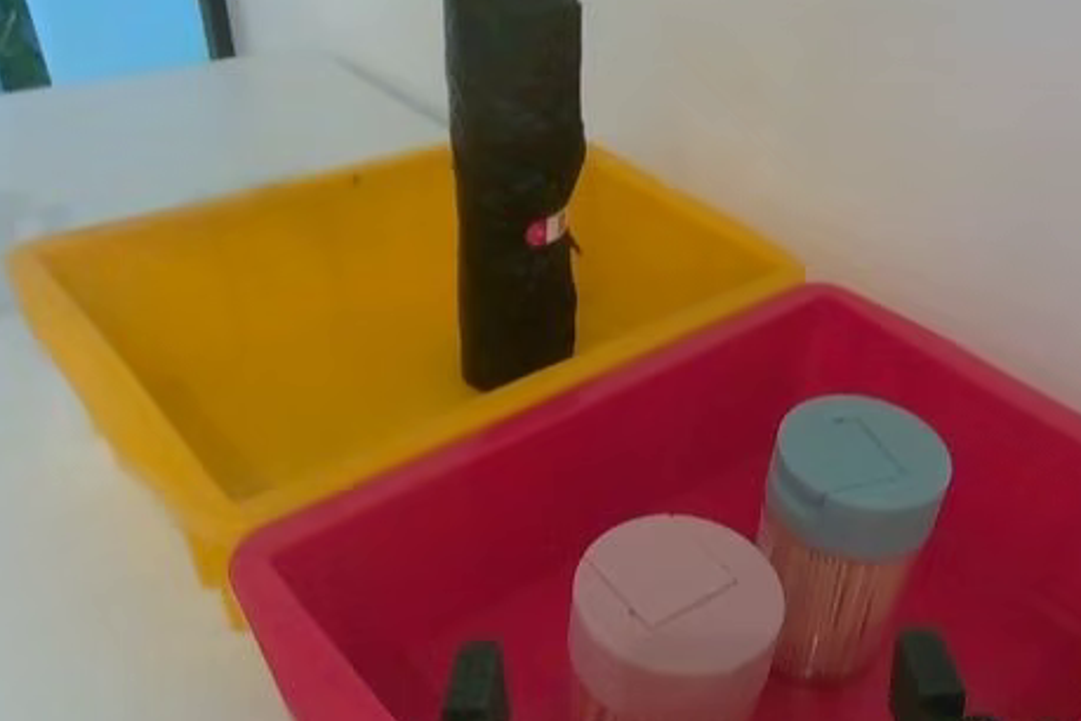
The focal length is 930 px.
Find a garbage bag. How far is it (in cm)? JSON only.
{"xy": [516, 170], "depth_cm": 31.6}
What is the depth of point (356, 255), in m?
0.393
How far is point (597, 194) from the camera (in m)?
0.420
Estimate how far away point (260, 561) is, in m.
0.223
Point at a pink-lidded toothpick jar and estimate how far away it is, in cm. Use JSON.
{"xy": [677, 606], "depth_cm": 20.7}
